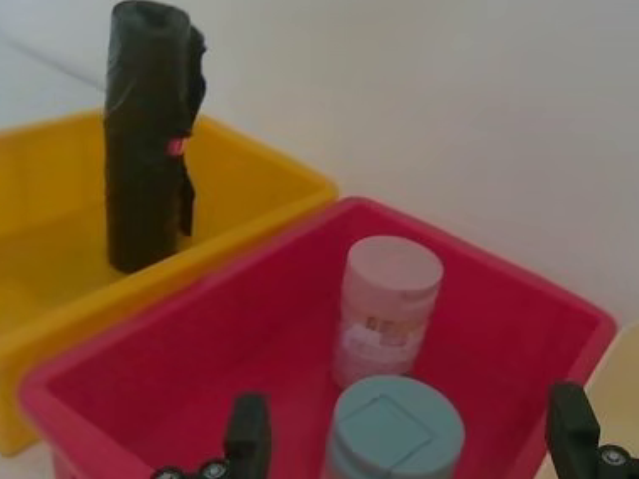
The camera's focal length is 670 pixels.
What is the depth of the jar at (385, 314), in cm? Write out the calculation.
Actual span ≈ 4.5 cm
Edge pixels: (341, 306), (428, 322)
Apparent span = √((428 - 341)² + (322 - 306)²) = 88 px
Depth = focal length × actual span / apparent span = 670 × 4.5 / 88 = 34.3 cm
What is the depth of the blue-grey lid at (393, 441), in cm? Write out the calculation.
Actual span ≈ 4.7 cm
Edge pixels: (332, 421), (456, 462)
Apparent span = √((456 - 332)² + (462 - 421)²) = 131 px
Depth = focal length × actual span / apparent span = 670 × 4.7 / 131 = 24.0 cm
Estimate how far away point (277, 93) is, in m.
0.548
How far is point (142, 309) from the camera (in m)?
0.296
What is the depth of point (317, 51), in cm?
51.3
